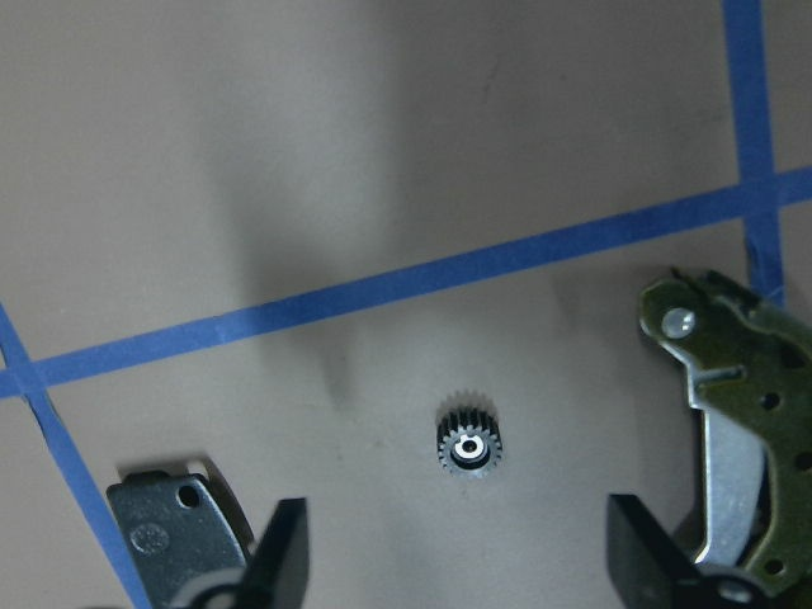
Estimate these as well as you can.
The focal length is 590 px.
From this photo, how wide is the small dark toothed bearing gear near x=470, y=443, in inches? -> roughly 0.8 inches
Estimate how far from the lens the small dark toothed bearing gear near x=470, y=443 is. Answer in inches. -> The camera is 7.7 inches from the small dark toothed bearing gear near x=470, y=443.
